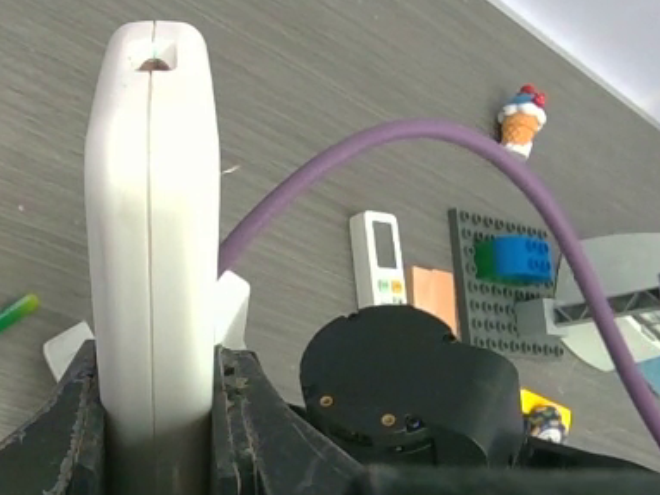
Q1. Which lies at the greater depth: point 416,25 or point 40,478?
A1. Point 416,25

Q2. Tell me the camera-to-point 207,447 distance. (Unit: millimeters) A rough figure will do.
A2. 108mm

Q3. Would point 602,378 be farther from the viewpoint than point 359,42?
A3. Yes

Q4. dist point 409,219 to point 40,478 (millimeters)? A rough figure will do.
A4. 586mm

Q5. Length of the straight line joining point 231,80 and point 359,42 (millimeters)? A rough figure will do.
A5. 155mm

